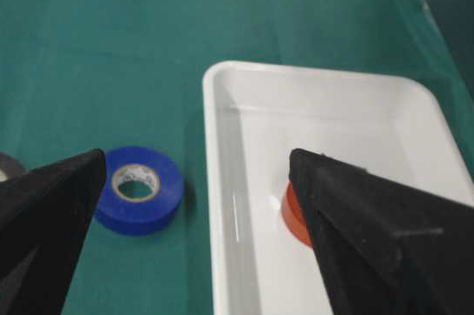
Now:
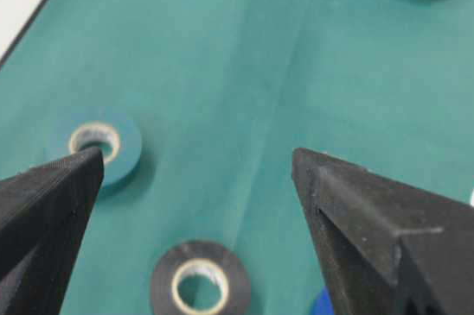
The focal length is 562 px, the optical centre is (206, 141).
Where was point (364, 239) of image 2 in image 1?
on the gripper
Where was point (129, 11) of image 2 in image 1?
out of view
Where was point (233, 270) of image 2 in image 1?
[11, 169]
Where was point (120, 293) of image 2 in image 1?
out of view
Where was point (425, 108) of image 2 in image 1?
[172, 35]
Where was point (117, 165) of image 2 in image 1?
out of view
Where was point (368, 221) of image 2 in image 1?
on the gripper
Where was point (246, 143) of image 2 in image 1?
[18, 81]
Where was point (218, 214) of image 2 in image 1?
out of view
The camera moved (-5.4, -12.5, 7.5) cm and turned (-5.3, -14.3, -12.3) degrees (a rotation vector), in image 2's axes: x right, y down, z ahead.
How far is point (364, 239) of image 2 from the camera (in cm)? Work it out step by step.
In image 1: it moves with the camera, so can't triangulate
Depth by eye ≈ 10.4 cm
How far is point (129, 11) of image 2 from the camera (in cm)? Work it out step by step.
In image 1: out of view, so can't triangulate
Depth by eye ≈ 51.8 cm
